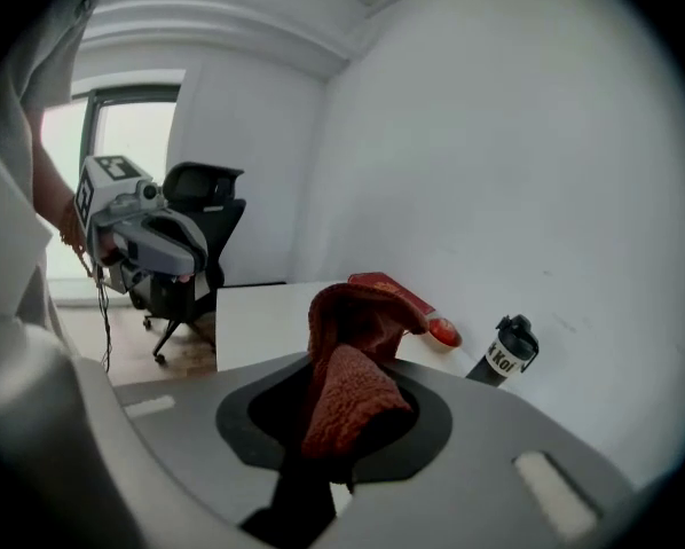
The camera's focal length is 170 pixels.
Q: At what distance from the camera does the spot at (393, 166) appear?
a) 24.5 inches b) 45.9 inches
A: a
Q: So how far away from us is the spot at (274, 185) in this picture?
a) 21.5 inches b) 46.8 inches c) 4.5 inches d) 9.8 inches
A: b
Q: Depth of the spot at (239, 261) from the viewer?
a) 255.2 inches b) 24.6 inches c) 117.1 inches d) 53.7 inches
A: d
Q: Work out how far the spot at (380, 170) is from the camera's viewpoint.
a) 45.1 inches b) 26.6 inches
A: b
